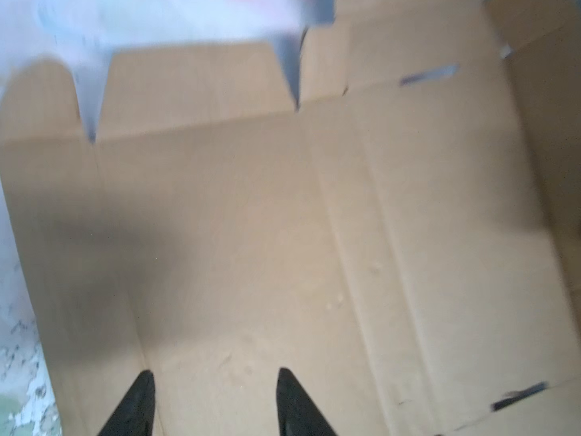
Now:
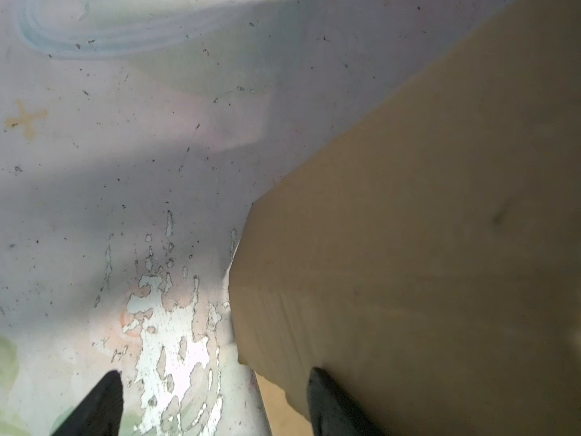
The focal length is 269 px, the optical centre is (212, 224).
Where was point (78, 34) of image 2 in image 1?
[88, 31]
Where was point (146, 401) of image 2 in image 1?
[33, 389]
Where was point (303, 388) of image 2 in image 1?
moved
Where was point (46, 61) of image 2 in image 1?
[51, 41]
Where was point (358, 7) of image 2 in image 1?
hidden
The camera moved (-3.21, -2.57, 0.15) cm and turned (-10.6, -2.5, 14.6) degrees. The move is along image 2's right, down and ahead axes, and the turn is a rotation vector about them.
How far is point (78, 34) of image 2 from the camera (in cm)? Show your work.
In image 1: (88, 31)
Lens distortion: small, but non-square pixels can throw off triangulation
Estimated depth ≈ 18.0 cm
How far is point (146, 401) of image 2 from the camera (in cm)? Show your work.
In image 1: (33, 389)
Lens distortion: small, but non-square pixels can throw off triangulation
Estimated depth ≈ 17.3 cm
